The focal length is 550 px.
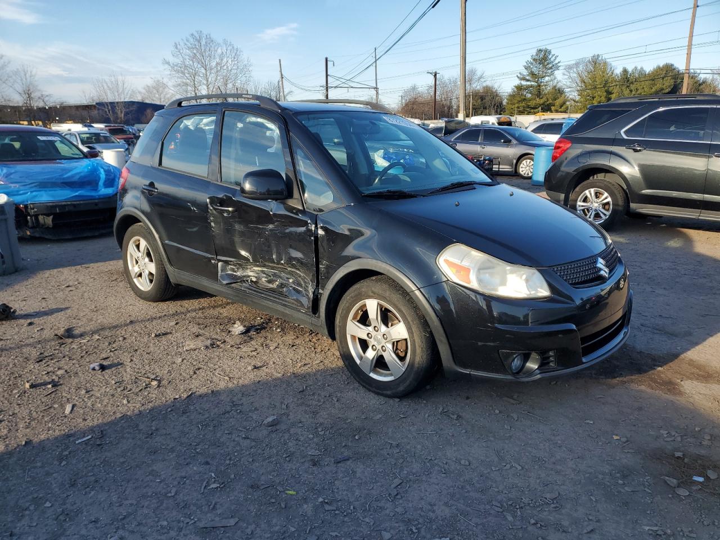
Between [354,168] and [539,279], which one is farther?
[354,168]

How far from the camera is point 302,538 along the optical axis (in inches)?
89.7

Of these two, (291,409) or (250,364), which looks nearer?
(291,409)

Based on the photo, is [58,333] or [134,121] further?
[134,121]

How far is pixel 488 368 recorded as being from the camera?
3006mm

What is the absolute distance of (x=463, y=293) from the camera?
116 inches

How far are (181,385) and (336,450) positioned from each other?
1.32 metres

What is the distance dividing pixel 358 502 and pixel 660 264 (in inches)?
208

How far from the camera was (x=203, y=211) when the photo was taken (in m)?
4.23

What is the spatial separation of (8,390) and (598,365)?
395 centimetres

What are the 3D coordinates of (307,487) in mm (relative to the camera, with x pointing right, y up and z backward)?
(-248, -1040, -2604)

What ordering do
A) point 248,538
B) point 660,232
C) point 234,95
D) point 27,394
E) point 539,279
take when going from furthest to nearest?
point 660,232
point 234,95
point 27,394
point 539,279
point 248,538

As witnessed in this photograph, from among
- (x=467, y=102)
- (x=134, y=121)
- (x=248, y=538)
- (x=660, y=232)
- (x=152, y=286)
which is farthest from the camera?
(x=467, y=102)

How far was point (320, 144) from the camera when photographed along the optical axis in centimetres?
371

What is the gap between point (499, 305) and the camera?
114 inches

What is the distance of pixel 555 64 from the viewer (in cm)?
7156

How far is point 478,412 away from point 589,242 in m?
1.27

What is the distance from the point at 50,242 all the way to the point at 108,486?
6.72m

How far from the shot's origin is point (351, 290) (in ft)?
11.2

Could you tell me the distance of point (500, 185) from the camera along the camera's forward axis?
4285 millimetres

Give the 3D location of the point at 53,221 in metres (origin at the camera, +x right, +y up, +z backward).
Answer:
(-4.38, 0.70, -7.80)

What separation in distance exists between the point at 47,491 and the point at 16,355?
1.91 metres

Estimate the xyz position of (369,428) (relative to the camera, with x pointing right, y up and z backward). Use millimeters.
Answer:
(53, -896, -3088)
